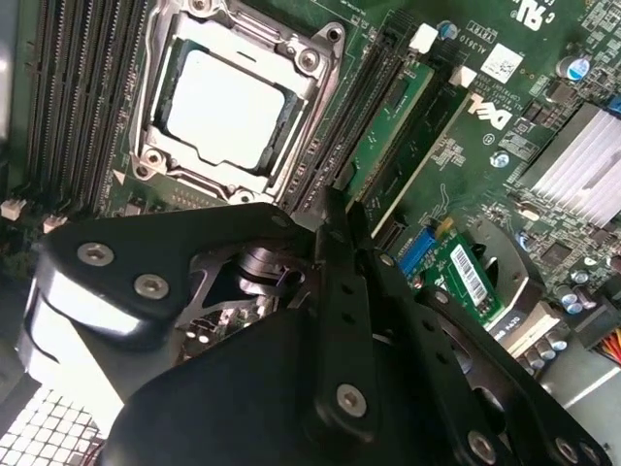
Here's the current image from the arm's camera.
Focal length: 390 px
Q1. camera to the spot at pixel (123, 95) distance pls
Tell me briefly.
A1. The spot at pixel (123, 95) sits about 0.169 meters away.

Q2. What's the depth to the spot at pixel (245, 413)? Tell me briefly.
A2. 0.063 meters, roughly.

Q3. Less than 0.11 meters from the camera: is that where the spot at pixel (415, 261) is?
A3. nope

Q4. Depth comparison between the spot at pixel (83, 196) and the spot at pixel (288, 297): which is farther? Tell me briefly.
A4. The spot at pixel (83, 196) is further.

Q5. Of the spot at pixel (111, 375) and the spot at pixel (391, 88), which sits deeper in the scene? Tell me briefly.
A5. The farther one is the spot at pixel (391, 88).

